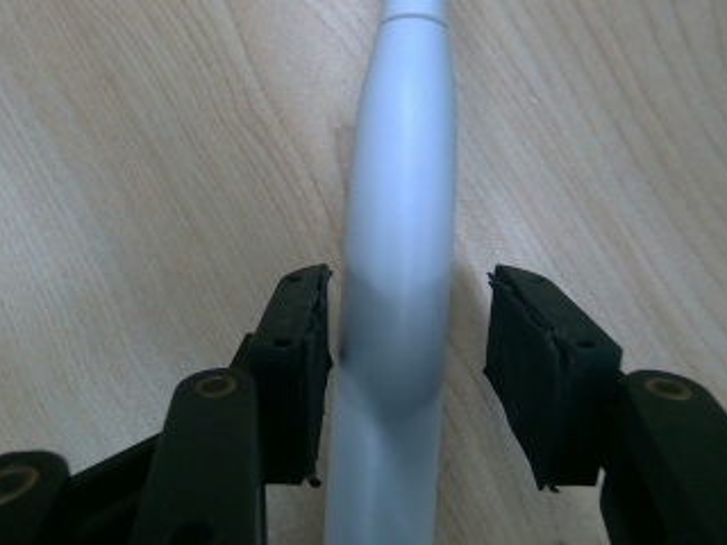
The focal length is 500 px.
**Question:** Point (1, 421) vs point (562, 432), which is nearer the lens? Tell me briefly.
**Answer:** Point (562, 432) is in front.

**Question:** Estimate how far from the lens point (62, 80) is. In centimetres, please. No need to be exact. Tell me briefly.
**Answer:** The camera is 13 cm from point (62, 80).

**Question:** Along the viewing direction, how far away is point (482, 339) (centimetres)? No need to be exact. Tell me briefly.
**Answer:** Roughly 13 cm from the viewpoint.

